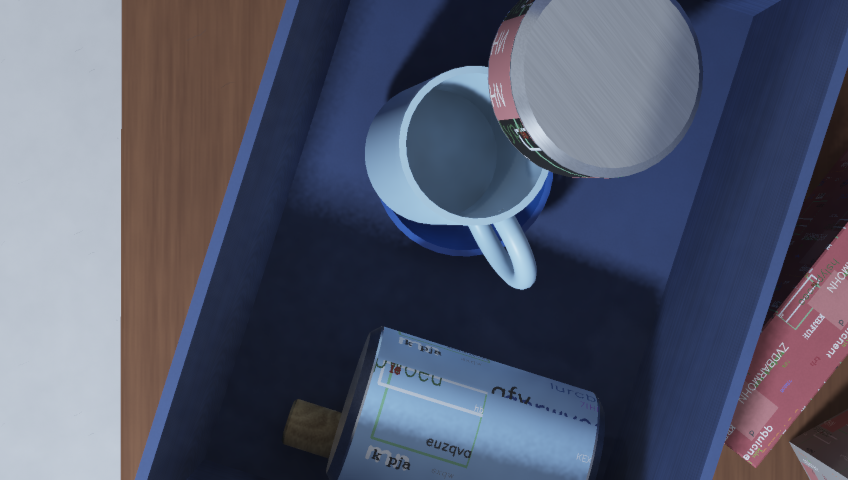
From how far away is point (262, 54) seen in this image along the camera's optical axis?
62.4 cm

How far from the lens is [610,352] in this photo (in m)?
0.625

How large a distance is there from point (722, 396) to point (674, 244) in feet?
0.557

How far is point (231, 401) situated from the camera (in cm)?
62.5

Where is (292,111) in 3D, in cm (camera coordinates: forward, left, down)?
(53.5, 5.6, -5.5)

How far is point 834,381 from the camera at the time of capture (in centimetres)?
62.8

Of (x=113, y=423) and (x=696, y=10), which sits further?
(x=113, y=423)

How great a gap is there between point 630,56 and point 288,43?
5.53 inches

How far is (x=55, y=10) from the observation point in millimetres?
1223

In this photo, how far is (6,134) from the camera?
1.226 metres

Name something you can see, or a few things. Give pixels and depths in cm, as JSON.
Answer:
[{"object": "mug", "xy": [456, 167], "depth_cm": 60.3}]

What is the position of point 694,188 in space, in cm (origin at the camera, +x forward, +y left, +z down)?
(62.3, -13.4, -2.5)

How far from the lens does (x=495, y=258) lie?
1.916 feet

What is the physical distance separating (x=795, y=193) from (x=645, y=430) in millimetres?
156

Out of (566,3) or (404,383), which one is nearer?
(566,3)

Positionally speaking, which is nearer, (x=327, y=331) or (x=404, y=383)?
(x=404, y=383)

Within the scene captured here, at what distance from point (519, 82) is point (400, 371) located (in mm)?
135

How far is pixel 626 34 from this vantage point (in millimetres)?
507
